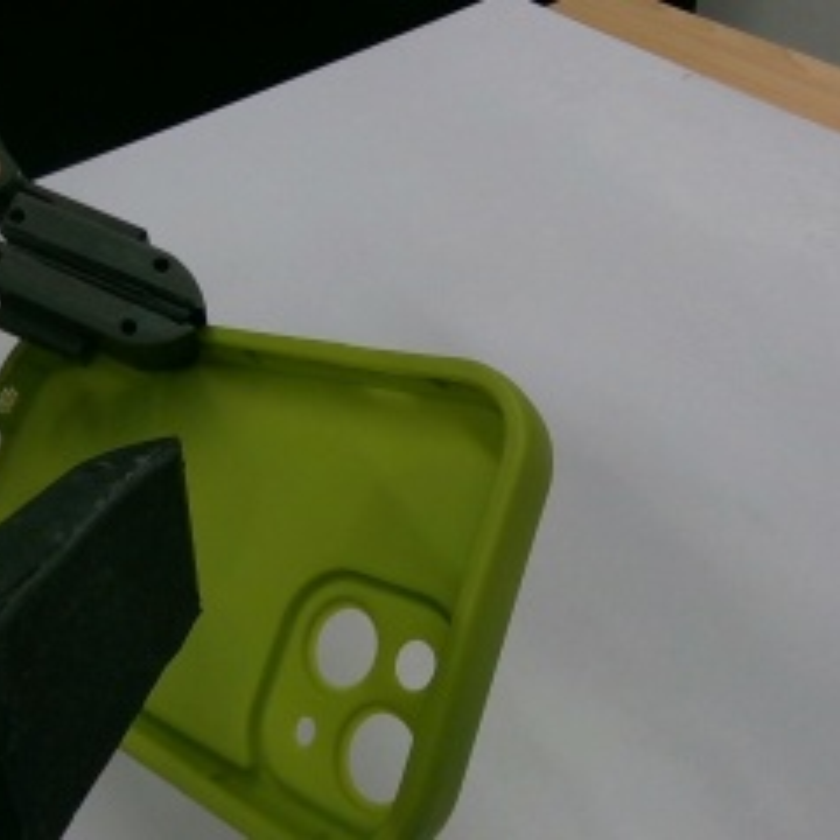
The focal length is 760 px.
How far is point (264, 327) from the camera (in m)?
0.359
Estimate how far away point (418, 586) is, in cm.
12.0
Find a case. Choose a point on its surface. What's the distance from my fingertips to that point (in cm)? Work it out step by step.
Where the fingertips would meet: at (523, 477), depth: about 11.2 cm
Case: at (302, 540), depth: about 13.4 cm
Ahead = object depth - fingertip depth = 13.4 - 11.2 = 2.2 cm
Right of the fingertips: about -3.7 cm
Down from the fingertips: about 1.3 cm
Straight-line distance = sqrt(ahead^2 + right^2 + down^2) = sqrt(2.2^2 + (-3.7)^2 + 1.3^2) = 4.5 cm
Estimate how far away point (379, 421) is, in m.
0.134
